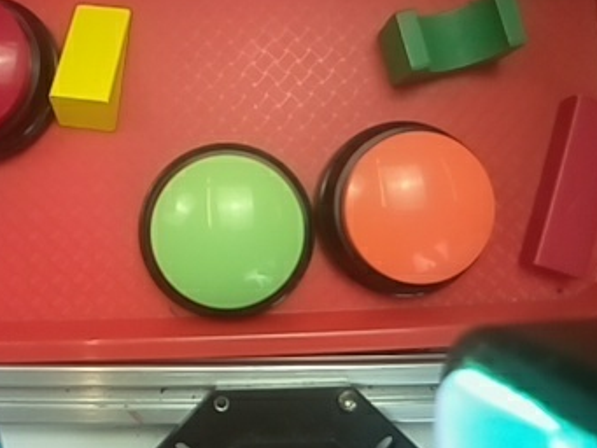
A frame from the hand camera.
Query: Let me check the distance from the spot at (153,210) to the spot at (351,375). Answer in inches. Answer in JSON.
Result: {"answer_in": 5.0}
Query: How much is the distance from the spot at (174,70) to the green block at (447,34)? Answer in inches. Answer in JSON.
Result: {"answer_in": 5.6}
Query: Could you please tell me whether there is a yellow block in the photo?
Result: Yes, there is a yellow block near the top left.
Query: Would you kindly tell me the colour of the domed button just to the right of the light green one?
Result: The button to the right of the light green one is orange.
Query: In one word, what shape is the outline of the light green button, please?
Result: Circle
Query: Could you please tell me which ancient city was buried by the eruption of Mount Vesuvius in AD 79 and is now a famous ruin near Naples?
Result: The ancient city was Pompeii.
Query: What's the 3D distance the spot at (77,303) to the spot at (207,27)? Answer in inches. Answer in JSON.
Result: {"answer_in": 6.3}
